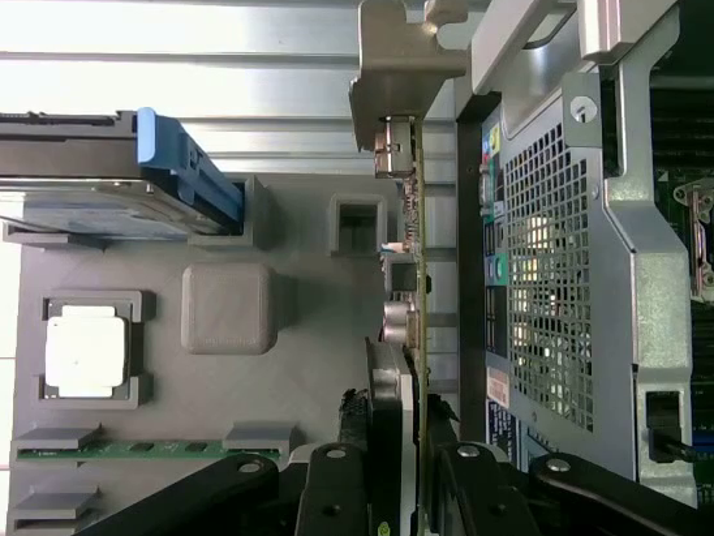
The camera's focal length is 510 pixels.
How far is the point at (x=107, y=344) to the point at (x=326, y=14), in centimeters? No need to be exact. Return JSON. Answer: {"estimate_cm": 24}
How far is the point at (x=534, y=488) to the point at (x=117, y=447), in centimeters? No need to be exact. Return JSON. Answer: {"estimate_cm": 25}
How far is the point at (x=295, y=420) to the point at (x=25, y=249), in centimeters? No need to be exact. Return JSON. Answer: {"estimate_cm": 19}
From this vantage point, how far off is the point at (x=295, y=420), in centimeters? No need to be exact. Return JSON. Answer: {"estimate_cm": 30}
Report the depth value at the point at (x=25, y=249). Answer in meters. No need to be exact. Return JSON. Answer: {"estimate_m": 0.30}
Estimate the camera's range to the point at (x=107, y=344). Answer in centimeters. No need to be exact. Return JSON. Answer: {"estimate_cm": 28}
